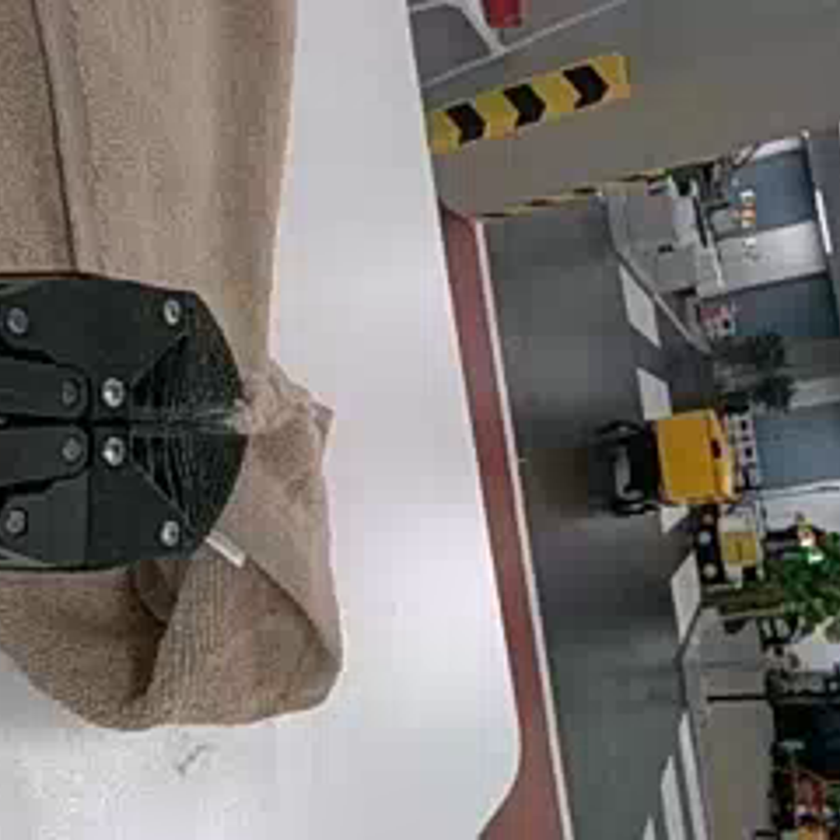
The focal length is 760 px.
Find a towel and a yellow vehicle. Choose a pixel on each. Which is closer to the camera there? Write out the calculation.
Towel: pixel (75, 124), depth: about 26.4 cm
Yellow vehicle: pixel (673, 456), depth: about 466.5 cm
Compare the depths: 26.4 < 466.5
Answer: towel
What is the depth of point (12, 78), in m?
0.257
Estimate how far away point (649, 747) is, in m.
4.552
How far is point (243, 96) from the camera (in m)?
0.330
